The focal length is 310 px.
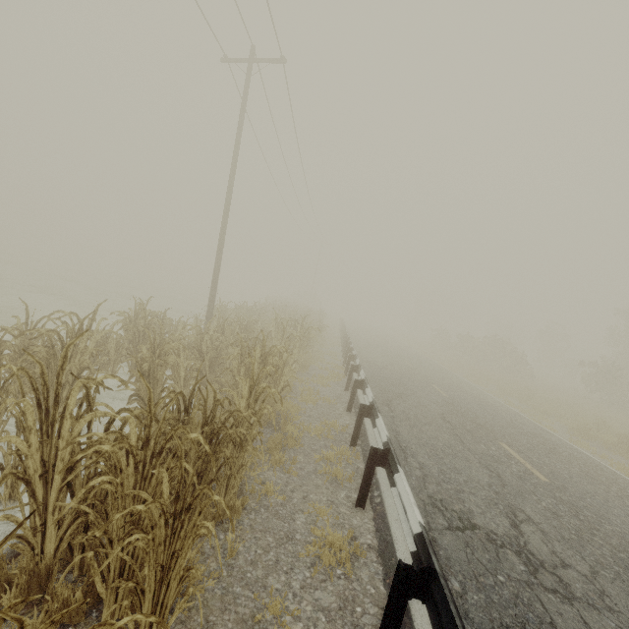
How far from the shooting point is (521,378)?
2664cm

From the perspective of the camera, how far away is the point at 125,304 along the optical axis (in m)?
18.8

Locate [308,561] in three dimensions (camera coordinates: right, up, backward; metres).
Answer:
(-0.07, -2.69, -3.43)

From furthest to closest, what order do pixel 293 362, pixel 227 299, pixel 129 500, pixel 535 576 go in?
1. pixel 227 299
2. pixel 293 362
3. pixel 535 576
4. pixel 129 500

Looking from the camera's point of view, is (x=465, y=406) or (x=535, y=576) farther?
(x=465, y=406)

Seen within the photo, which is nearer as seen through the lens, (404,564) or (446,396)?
(404,564)

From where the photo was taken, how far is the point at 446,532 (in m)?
4.19

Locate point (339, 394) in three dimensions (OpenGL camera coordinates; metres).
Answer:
(0.79, -2.52, -9.91)

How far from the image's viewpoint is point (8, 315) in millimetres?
11164

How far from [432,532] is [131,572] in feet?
11.6

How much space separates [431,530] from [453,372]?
1844 cm

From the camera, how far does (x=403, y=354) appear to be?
23.3m

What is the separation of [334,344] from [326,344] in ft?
4.57

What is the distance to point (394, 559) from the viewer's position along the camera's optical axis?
3.58 m

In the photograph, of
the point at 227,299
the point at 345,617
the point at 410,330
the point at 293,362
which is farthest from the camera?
the point at 410,330

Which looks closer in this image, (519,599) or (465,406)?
(519,599)

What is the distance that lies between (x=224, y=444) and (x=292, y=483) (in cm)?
181

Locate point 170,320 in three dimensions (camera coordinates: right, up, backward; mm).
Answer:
(-4639, -206, -10133)
